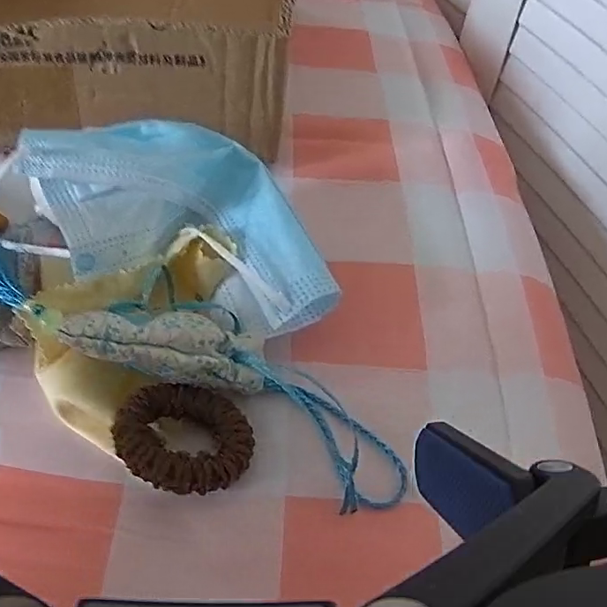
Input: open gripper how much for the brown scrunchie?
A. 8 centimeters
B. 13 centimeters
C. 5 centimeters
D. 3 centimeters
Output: C
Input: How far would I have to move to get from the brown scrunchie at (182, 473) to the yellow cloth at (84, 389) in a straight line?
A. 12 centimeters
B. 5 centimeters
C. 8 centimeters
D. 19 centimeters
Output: B
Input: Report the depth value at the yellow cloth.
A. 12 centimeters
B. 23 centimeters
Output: B
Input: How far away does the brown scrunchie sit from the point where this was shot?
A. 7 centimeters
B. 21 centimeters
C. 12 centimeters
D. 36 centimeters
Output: B
